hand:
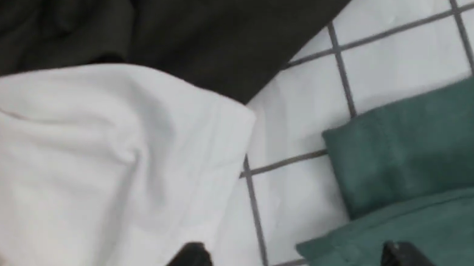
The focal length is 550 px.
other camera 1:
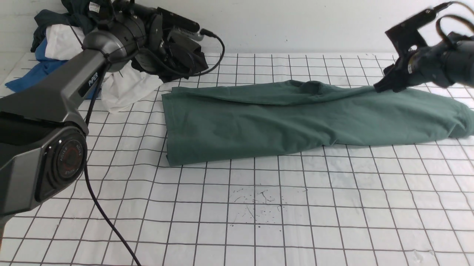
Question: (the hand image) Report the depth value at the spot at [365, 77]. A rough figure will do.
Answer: 211mm

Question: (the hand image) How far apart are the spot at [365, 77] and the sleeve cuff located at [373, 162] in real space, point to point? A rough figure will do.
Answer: 34mm

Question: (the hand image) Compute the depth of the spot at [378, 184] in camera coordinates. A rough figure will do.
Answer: 200mm

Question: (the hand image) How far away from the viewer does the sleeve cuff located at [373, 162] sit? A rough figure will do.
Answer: 202mm

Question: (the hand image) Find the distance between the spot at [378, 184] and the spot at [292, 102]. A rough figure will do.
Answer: 48mm

